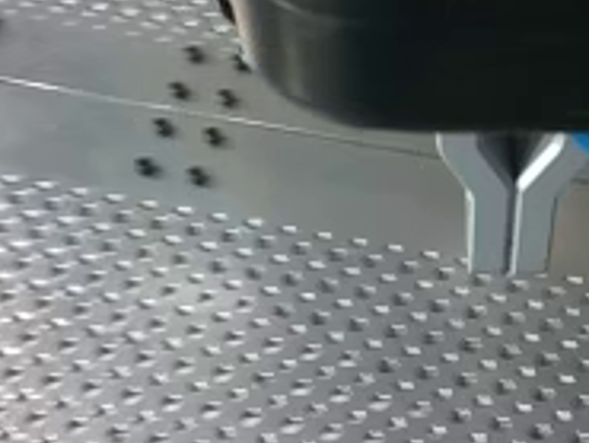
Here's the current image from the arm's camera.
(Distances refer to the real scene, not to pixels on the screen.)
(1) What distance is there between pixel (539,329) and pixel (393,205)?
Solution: Roughly 11.0 cm.
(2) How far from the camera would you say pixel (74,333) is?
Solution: That's 51.7 cm.
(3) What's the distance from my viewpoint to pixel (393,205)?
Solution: Roughly 54.7 cm.
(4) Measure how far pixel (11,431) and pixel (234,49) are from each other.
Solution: 26.5 cm or so.
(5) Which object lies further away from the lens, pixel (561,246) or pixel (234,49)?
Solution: My answer is pixel (234,49).
